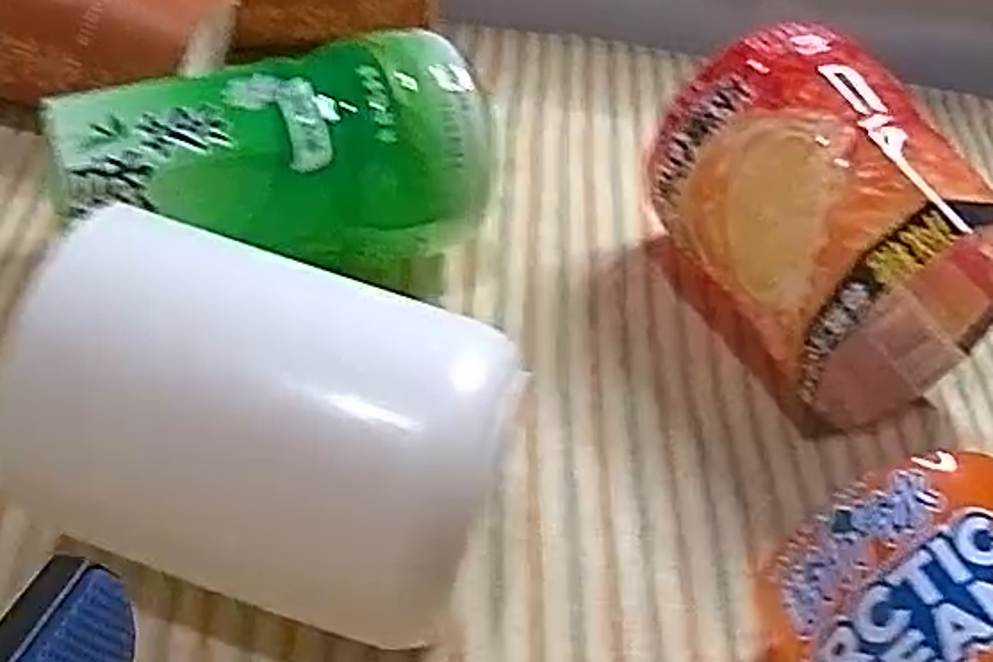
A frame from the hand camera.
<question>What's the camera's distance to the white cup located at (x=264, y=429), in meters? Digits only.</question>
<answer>0.193</answer>
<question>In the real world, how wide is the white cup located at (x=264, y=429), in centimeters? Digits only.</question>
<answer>6.7</answer>
